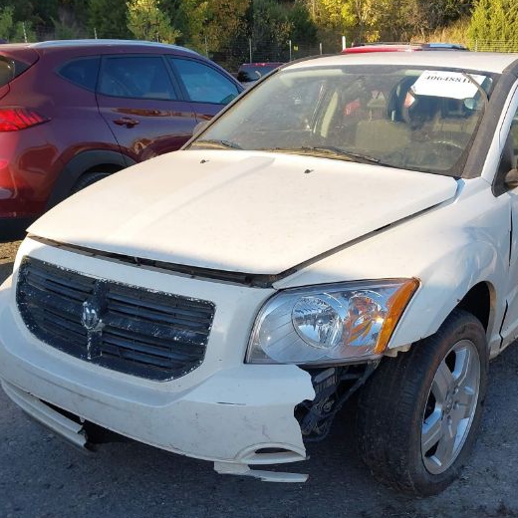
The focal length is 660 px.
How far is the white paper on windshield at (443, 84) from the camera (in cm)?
343.2
